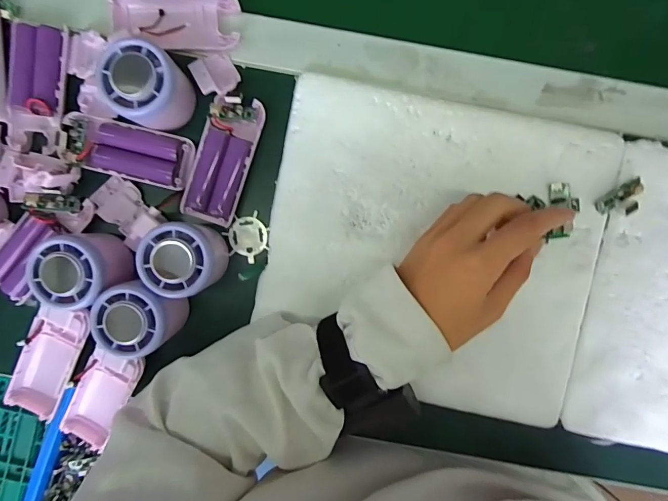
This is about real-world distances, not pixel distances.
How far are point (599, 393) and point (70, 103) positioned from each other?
1.646 feet

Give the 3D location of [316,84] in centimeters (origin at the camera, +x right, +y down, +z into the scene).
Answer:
(-1.4, -13.5, 33.0)

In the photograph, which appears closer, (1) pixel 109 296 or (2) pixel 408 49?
(1) pixel 109 296

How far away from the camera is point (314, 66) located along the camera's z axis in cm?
34.0

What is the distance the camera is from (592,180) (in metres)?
0.331

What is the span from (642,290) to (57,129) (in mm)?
495

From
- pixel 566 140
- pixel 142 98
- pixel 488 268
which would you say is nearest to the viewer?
pixel 488 268

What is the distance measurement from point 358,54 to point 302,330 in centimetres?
23.3

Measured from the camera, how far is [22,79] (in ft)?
1.054

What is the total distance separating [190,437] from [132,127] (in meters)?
0.242

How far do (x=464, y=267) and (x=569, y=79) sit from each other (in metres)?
0.206

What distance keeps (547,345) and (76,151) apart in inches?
16.52

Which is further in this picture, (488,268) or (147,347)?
(147,347)

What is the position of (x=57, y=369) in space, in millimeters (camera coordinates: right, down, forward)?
(-227, 98, 333)

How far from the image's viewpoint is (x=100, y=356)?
331mm

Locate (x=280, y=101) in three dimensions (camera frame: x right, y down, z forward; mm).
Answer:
(-44, -122, 333)

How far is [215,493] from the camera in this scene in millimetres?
262

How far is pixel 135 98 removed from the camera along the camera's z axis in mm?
291

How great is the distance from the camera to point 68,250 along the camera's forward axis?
29.7 cm

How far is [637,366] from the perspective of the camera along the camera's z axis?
0.342 meters

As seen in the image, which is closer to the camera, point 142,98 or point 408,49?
point 142,98

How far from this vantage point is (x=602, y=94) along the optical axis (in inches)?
13.39

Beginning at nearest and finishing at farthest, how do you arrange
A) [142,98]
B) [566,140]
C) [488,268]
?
1. [488,268]
2. [142,98]
3. [566,140]
